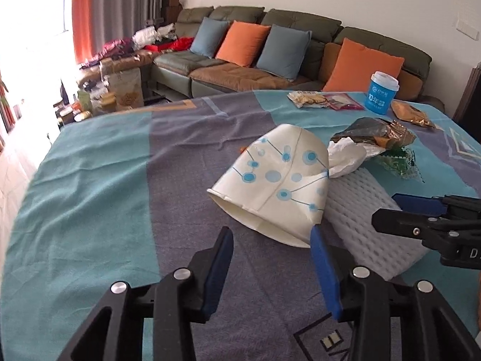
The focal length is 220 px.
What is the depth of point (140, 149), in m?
0.217
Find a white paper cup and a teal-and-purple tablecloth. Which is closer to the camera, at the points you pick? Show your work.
White paper cup: at (282, 186), depth ≈ 15.7 cm
Teal-and-purple tablecloth: at (99, 172), depth ≈ 18.1 cm
Comparison: 15.7 < 18.1
Closer to the camera: white paper cup
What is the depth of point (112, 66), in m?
1.197
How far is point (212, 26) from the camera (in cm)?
180.2
